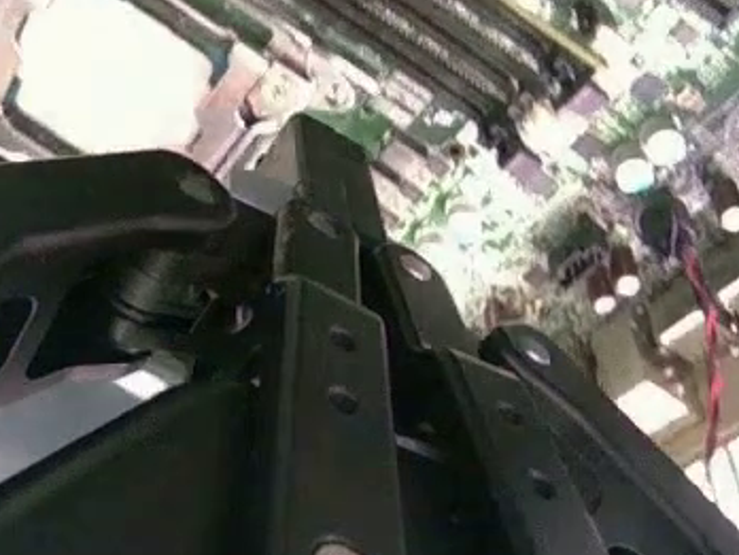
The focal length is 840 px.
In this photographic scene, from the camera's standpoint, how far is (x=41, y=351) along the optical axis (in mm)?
100

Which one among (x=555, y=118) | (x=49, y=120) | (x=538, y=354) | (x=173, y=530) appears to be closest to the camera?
(x=173, y=530)

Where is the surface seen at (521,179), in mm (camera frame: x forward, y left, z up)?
(196, -34, 23)

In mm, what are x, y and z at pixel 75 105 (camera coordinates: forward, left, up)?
(203, 75, 44)

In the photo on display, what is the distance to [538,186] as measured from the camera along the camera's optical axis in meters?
0.216

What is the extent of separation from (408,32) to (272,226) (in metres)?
0.090

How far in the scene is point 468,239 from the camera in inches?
8.91

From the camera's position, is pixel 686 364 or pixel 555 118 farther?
pixel 686 364

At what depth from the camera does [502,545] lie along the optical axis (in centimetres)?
8.1

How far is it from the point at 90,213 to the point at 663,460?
0.077 metres

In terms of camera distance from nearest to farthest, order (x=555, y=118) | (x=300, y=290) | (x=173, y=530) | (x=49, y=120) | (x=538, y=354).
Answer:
(x=173, y=530) → (x=300, y=290) → (x=538, y=354) → (x=555, y=118) → (x=49, y=120)

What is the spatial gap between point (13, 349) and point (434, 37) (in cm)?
13.0

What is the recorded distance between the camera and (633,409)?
22.2cm

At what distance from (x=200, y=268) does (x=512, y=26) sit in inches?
4.39

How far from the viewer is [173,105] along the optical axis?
0.202 meters

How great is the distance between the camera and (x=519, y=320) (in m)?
0.241

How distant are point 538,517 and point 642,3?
13.7cm

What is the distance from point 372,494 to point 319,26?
0.142 m

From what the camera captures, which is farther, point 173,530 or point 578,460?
point 578,460

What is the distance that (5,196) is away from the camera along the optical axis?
0.284ft

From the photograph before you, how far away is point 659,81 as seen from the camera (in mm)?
196

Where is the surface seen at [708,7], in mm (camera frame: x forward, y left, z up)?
(175, -68, 55)

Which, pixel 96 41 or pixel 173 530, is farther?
pixel 96 41
